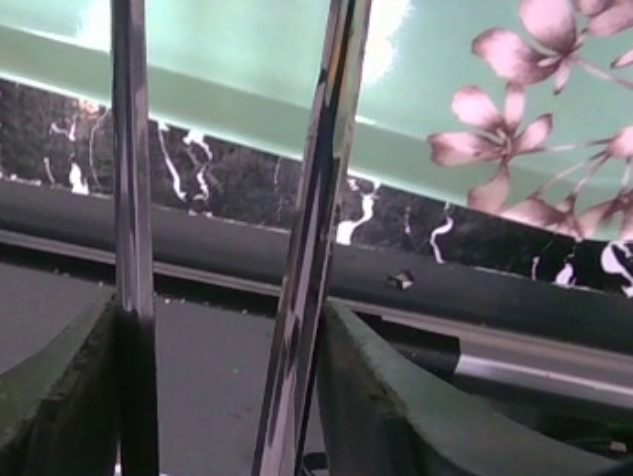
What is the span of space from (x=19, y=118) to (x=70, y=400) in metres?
0.203

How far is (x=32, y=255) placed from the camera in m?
0.304

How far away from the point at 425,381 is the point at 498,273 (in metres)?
0.191

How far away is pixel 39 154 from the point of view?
0.270 m

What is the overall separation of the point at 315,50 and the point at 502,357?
0.153 meters

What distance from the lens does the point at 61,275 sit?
30.4cm

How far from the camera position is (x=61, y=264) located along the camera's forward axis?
30.4 cm

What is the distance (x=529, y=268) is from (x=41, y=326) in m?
0.212

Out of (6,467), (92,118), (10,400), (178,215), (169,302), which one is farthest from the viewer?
(169,302)

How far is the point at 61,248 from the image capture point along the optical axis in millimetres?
303

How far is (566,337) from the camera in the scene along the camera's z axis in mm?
309

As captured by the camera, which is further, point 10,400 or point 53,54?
point 53,54

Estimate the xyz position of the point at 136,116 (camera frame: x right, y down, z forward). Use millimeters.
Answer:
(-28, -19, 108)

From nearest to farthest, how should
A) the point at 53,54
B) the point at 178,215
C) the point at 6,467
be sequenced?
the point at 6,467
the point at 53,54
the point at 178,215

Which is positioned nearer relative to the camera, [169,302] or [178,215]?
[178,215]

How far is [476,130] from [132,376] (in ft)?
0.528

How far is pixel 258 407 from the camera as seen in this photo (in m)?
0.334

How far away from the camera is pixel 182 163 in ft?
0.875

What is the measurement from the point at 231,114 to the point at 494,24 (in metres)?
0.087

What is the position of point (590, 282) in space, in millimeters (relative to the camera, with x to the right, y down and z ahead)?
(101, 17, 281)

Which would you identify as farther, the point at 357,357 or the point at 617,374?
the point at 617,374

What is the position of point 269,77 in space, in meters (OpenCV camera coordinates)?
(-0.016, -0.054, 0.239)

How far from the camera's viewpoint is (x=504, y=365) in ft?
1.007
